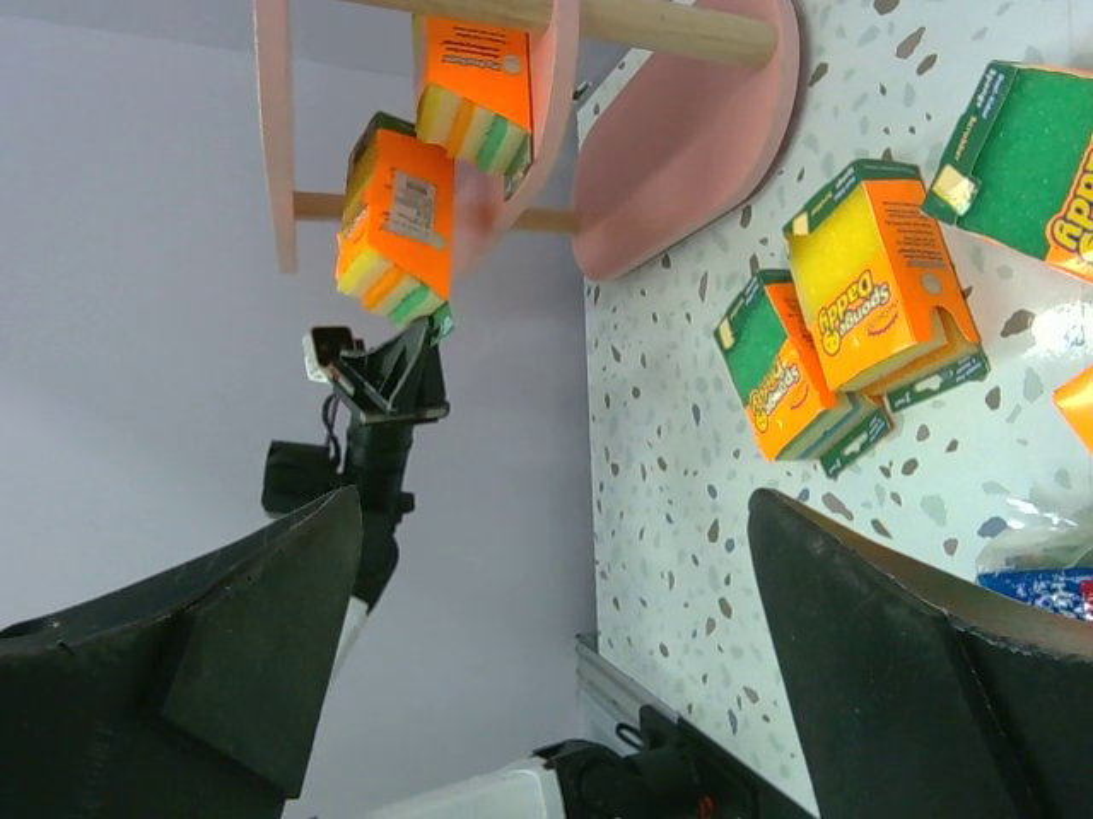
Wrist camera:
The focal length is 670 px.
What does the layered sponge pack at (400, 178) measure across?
about 8.5 cm
